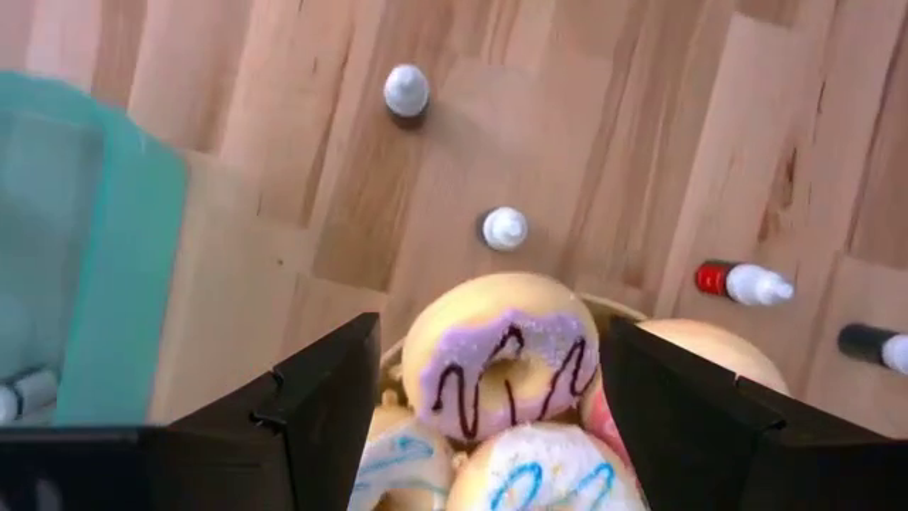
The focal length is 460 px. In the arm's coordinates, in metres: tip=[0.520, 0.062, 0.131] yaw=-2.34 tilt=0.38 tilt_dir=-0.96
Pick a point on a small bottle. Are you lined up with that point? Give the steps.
Small bottle: at (745, 283)
Where the gripper would land: (474, 316)
Offset right in the image ~ 0.121 m
Offset up in the image ~ 0.011 m
Image right, in the arm's axes = (cos(yaw), sin(yaw)) = (cos(-2.34), sin(-2.34)) = (-0.696, -0.718)
Image up, in the arm's axes = (-sin(yaw), cos(yaw)) = (0.718, -0.696)
Move = offset right * image right + offset up * image up = 0.121 * (-0.696, -0.718) + 0.011 * (0.718, -0.696) = (-0.076, -0.095) m
Goal = tip + move = (0.520, 0.062) + (-0.076, -0.095) = (0.444, -0.033) m
Length of the move = sqrt((-0.076)**2 + (-0.095)**2) = 0.122 m
Lined up (within 0.02 m)? 0.122 >= 0.02, so no
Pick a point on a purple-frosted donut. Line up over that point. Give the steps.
Purple-frosted donut: at (502, 338)
Where the gripper would land: (474, 316)
Offset right in the image ~ 0.010 m
Offset up in the image ~ -0.008 m
Image right, in the arm's axes = (cos(yaw), sin(yaw)) = (cos(-2.34), sin(-2.34)) = (-0.696, -0.718)
Image up, in the arm's axes = (-sin(yaw), cos(yaw)) = (0.718, -0.696)
Move = offset right * image right + offset up * image up = 0.010 * (-0.696, -0.718) + (-0.008) * (0.718, -0.696) = (-0.013, -0.002) m
Goal = tip + move = (0.520, 0.062) + (-0.013, -0.002) = (0.507, 0.060) m
Length of the move = sqrt((-0.013)**2 + (-0.002)**2) = 0.013 m
Already lined up (within 0.02 m)? 0.013 < 0.02, so yes
